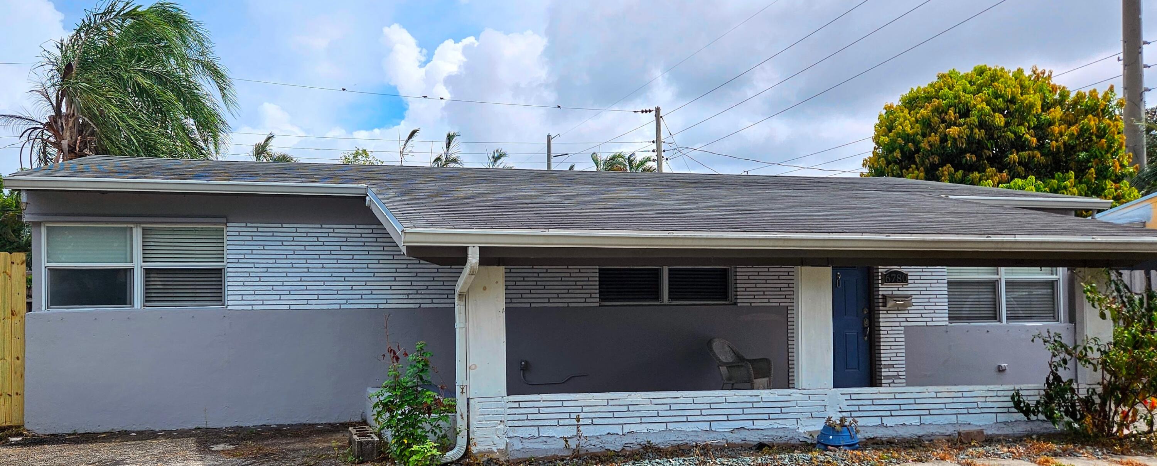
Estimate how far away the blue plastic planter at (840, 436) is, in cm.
653.9
